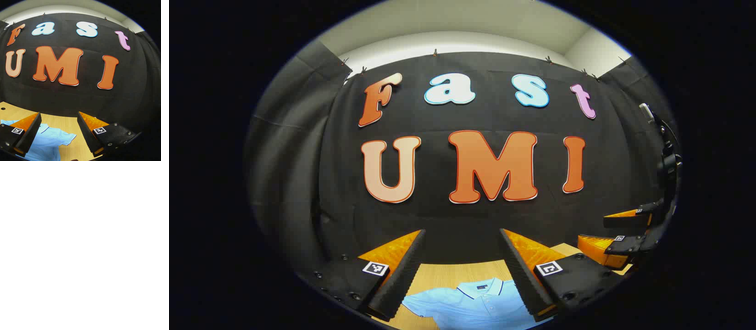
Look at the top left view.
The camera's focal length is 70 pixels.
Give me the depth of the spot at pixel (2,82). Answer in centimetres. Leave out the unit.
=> 39.5
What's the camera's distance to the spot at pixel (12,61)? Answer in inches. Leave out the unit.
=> 16.5
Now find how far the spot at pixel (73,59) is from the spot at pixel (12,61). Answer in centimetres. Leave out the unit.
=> 58.2
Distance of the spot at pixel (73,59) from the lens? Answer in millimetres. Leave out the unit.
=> 510
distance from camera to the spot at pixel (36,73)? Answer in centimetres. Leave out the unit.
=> 46.6
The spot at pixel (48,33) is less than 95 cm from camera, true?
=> Yes.
